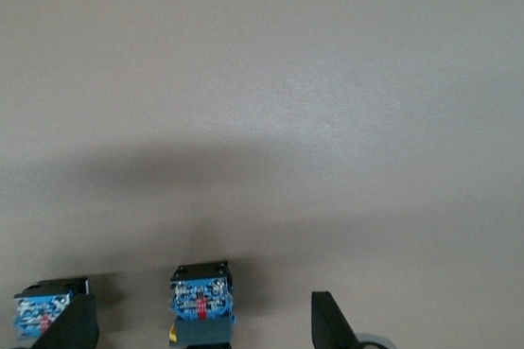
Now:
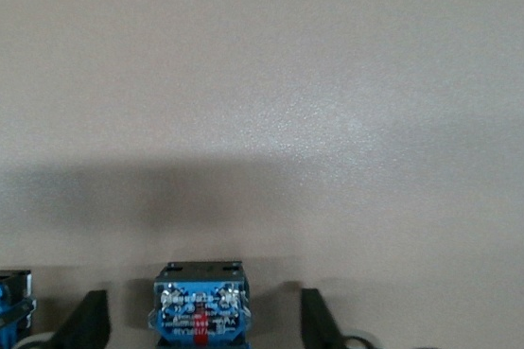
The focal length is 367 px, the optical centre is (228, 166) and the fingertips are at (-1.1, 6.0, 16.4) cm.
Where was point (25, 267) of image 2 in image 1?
[82, 274]
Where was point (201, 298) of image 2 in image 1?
[200, 289]
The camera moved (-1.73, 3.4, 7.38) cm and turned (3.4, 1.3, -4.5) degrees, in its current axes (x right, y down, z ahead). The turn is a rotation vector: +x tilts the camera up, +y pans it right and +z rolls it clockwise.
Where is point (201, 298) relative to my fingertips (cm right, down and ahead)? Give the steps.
Same point in image 1: (200, 289)
Lens distortion: small
With the camera's turn undone = (200, 289) rotated by (-3.4, -1.3, 4.5) degrees = (180, 311)
Shift in x = 180 − 201 = -21 px
Pixels from centre = 180 − 228 = -48 px
Depth = (focal length × move right − pixels from centre × move ahead) / shift = (367 × (-1.73) − (-48) × 7.38) / (-21) = (-634.91 − (-354.24)) / (-21) = -280.67 / (-21) = 13.4 cm
Right of the camera = (x − centre x) × depth / focal length = (201 − 228) × 13.4 / 367 = -1.0 cm
Down from the camera = (y − centre y) × depth / focal length = (298 − 166) × 13.4 / 367 = 4.8 cm
Offset = (right, down, depth) − fingertips = (-1.0, 4.8, 13.4) − (-1.1, 6.0, 16.4) = (0.1, -1.2, -3.0) cm
Between the fingers? maybe
